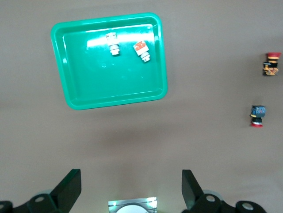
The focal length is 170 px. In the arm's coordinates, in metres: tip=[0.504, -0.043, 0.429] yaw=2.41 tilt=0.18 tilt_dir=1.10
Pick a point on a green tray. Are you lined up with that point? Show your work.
Green tray: at (106, 85)
Spot straight below the gripper: (133, 93)
Offset right in the picture ~ -0.088 m
Offset up in the picture ~ 0.030 m
Picture right, in the arm's axes = (cos(yaw), sin(yaw)) = (cos(2.41), sin(2.41)) = (-0.744, 0.668)
Picture up, in the arm's axes = (-sin(yaw), cos(yaw)) = (-0.668, -0.744)
Move = offset right * picture right + offset up * picture up = -0.088 * (-0.744, 0.668) + 0.030 * (-0.668, -0.744) = (0.045, -0.081) m
Target = tip + move = (0.504, -0.043) + (0.045, -0.081) = (0.549, -0.124) m
Length of the move = sqrt(0.045**2 + (-0.081)**2) = 0.093 m
Lined up (within 0.02 m)? 0.093 >= 0.02, so no
